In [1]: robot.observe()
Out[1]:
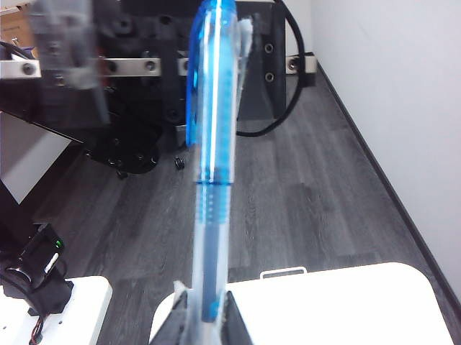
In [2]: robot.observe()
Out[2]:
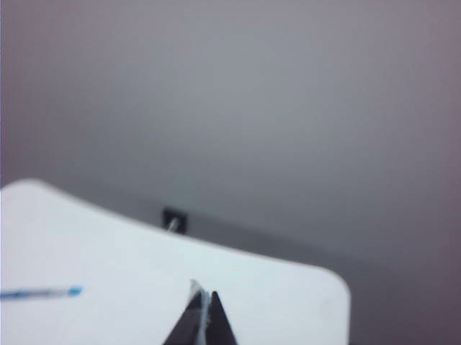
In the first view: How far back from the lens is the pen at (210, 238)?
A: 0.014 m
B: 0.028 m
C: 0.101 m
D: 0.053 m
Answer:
C
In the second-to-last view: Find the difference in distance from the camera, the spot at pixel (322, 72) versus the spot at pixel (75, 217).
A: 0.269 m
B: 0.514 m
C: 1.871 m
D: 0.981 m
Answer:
D
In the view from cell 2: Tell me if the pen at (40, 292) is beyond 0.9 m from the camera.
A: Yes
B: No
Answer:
B
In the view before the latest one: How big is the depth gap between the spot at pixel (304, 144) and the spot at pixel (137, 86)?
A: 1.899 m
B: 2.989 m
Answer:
A
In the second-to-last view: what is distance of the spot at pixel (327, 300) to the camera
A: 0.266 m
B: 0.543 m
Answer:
B
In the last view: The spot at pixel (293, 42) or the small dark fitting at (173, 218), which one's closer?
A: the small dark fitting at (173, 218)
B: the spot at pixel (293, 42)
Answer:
B
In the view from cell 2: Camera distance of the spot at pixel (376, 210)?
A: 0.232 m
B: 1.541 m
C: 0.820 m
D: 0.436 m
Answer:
C
